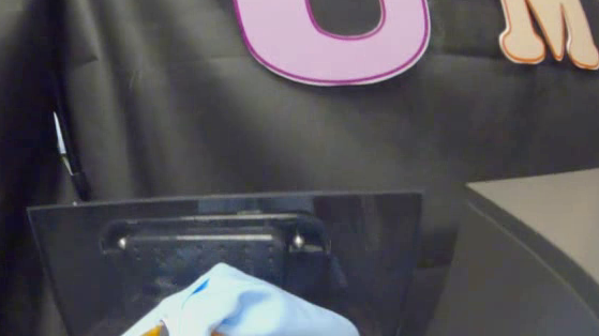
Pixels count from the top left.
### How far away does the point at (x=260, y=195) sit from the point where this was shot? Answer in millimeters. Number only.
255

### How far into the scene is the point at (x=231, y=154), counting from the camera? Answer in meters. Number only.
0.508

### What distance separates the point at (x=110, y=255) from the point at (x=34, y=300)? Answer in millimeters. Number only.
202

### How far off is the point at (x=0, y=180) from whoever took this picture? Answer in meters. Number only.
0.295

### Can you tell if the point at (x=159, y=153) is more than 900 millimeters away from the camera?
no

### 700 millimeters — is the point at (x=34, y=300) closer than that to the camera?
yes

